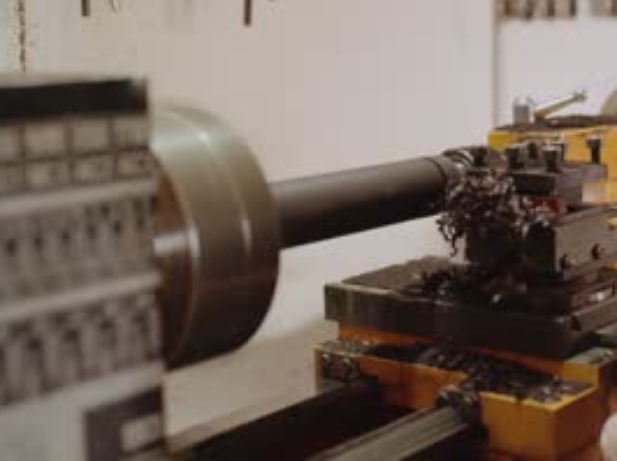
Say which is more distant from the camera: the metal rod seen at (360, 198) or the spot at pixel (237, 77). The spot at pixel (237, 77)
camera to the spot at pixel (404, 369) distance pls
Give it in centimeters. 155.8 cm
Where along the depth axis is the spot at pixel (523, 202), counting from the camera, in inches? 61.2 in
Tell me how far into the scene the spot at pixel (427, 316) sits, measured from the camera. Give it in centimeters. 158.8 cm
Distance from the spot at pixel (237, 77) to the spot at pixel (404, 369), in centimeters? 66.5 cm
